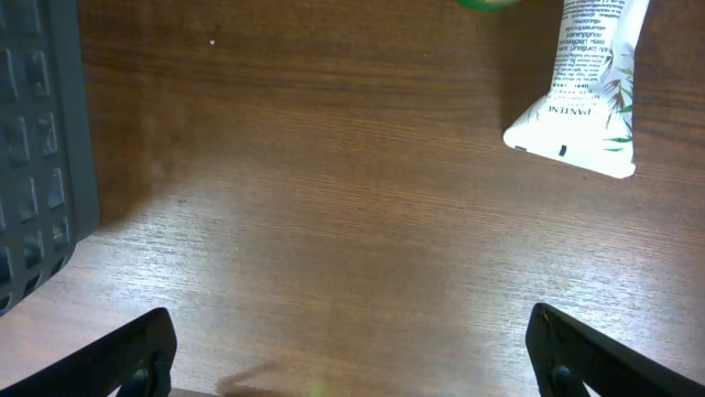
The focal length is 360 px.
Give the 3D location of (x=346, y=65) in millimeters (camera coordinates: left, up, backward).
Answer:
(5, 93, -248)

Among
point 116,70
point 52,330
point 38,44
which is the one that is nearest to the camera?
point 38,44

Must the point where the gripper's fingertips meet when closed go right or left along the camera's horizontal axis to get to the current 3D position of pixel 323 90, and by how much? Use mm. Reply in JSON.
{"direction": "left", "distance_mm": 21}

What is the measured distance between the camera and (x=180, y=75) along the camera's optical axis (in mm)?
261

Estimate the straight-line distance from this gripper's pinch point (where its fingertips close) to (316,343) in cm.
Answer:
25.2

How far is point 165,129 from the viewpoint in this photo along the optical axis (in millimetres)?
275

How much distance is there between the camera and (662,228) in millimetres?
262

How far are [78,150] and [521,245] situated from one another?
0.344 m

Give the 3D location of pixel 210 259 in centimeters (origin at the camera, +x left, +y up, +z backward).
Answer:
(12.3, -5.2, -30.9)

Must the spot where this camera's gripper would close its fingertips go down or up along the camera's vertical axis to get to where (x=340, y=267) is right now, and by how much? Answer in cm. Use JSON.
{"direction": "down", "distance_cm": 2.3}

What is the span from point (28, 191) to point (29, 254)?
0.134 ft

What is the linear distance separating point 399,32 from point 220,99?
0.137 meters

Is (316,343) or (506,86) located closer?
(506,86)

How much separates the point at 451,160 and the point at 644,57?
13.7 cm

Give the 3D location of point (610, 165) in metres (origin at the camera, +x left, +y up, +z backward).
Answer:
(-0.150, 0.020, -0.207)

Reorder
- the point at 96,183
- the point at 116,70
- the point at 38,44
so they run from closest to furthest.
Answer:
the point at 38,44, the point at 116,70, the point at 96,183

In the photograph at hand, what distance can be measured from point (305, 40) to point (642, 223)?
27.8 cm

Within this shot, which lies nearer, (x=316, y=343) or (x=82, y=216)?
(x=82, y=216)

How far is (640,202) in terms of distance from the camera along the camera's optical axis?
0.844 ft

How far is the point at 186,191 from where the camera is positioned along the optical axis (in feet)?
0.952

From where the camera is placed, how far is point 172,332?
3.80 inches

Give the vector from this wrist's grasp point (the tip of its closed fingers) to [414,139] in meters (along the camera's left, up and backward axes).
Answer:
(-0.045, 0.077, -0.164)

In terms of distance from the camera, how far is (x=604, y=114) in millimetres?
195

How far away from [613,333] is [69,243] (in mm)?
433

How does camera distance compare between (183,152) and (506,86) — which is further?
(183,152)

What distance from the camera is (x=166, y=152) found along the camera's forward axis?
0.922 feet

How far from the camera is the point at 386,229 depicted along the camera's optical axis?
284 millimetres
